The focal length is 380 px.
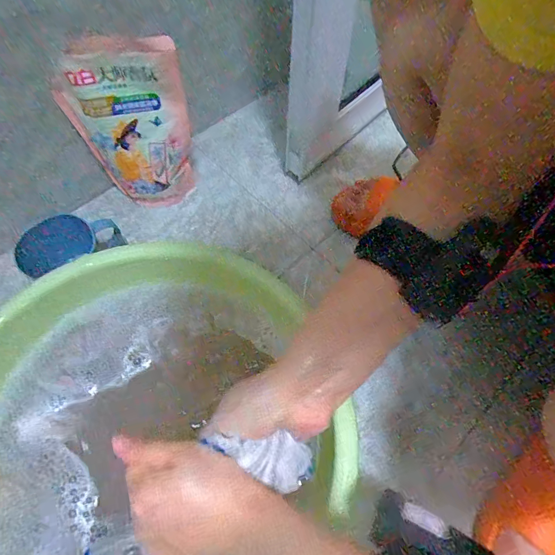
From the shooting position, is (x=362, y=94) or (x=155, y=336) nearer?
(x=155, y=336)

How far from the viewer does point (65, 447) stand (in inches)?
13.82

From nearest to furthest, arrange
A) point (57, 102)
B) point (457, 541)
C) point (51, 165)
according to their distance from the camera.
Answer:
point (457, 541) < point (57, 102) < point (51, 165)

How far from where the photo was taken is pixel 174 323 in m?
0.408

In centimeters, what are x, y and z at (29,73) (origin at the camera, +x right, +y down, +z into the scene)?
(-26.0, -21.3, 39.5)

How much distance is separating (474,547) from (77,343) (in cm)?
37.6

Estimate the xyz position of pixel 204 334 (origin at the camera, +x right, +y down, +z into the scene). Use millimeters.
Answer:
(-78, 61, 407)

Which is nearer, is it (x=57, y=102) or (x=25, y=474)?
(x=25, y=474)

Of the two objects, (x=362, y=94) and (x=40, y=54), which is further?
(x=362, y=94)

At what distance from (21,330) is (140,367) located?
126mm

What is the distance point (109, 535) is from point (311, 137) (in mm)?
519

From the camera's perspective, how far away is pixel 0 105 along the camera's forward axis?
1.336ft

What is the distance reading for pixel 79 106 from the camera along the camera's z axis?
43.1cm

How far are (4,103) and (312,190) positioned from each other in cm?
40.5

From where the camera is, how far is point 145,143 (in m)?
0.481

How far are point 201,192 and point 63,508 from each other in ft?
1.336

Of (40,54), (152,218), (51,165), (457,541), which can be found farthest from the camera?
(152,218)

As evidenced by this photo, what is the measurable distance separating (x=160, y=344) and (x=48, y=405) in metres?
0.116

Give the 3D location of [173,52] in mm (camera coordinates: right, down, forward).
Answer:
(-116, -253, 424)

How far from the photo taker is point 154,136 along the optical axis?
48.0cm

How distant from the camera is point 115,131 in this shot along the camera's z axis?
1.513 feet

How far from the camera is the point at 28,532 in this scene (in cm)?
31.9

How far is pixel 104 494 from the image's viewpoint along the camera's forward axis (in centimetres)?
33.5
